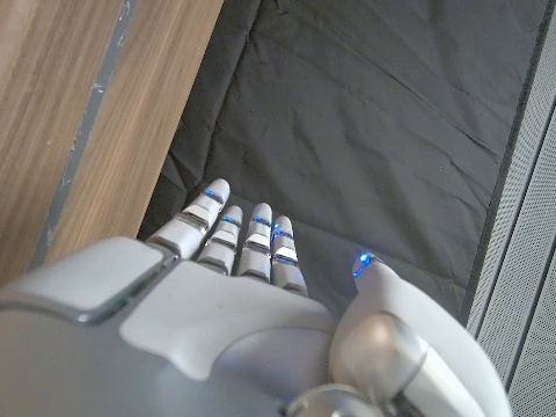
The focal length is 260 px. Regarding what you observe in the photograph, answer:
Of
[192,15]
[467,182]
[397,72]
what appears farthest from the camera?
[467,182]

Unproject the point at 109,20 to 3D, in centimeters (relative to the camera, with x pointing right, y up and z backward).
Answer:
(-12.1, 12.7, -20.4)

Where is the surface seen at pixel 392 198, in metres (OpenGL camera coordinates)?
(0.274, 0.021, -0.587)

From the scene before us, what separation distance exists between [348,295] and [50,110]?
542 mm

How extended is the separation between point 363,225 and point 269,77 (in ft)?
1.162

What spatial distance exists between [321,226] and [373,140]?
22.2cm

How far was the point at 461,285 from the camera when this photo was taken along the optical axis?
63.8 centimetres

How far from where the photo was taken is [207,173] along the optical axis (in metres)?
0.501

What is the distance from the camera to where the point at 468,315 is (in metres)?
0.645

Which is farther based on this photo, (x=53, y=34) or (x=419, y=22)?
(x=419, y=22)

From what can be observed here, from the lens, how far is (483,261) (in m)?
0.658

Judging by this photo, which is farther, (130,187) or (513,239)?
(513,239)

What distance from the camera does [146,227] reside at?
19.11 inches

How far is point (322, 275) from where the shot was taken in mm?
547

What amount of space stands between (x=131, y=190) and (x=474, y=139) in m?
0.789

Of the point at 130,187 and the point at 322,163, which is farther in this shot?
the point at 322,163

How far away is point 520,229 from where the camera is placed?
1148 millimetres

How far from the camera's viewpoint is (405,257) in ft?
1.956

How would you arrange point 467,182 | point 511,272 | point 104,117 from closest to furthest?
point 104,117 → point 467,182 → point 511,272

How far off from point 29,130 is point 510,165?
0.963 meters

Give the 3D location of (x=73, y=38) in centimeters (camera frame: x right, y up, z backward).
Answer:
(-12.7, 9.9, -17.8)

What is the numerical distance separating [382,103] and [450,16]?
0.997 feet

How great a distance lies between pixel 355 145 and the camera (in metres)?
0.566
